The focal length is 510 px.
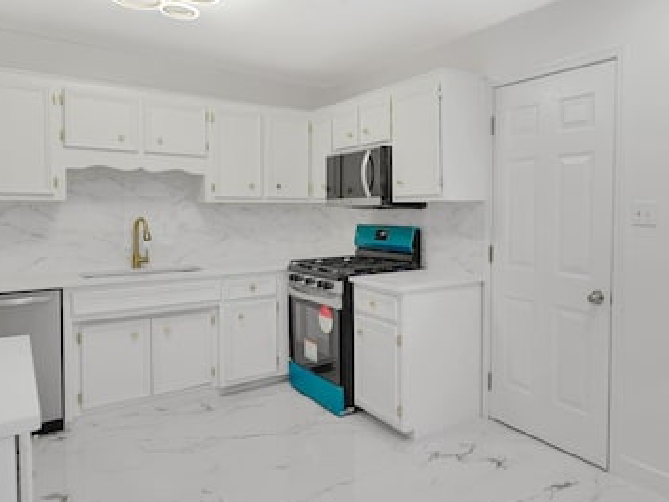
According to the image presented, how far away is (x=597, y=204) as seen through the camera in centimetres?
242

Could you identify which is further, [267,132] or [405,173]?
[267,132]

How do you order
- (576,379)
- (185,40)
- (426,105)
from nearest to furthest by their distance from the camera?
(576,379) → (426,105) → (185,40)

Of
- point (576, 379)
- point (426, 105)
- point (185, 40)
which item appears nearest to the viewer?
point (576, 379)

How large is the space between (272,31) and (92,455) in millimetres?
2728

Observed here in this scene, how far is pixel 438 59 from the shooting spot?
11.6 feet

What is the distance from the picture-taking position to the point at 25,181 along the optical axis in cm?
363

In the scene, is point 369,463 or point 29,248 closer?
point 369,463

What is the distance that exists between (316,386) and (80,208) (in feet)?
6.91

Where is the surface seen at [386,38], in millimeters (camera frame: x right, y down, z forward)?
(382, -1478, 3478)

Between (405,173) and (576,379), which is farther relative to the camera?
(405,173)

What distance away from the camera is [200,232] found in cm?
448

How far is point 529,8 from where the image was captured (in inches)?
107

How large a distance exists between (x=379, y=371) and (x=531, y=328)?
97 centimetres

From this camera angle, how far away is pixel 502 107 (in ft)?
9.81

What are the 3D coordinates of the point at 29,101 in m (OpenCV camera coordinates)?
(-1.82, -0.94, 3.60)

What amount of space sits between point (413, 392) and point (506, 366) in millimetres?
619

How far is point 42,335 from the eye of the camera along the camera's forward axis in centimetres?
351

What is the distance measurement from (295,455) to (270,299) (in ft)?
4.75

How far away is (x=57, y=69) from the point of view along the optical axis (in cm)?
393

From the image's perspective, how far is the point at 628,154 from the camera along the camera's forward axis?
224cm

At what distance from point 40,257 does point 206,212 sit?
3.66ft

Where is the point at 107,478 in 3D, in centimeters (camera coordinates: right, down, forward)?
(-108, 112, 293)
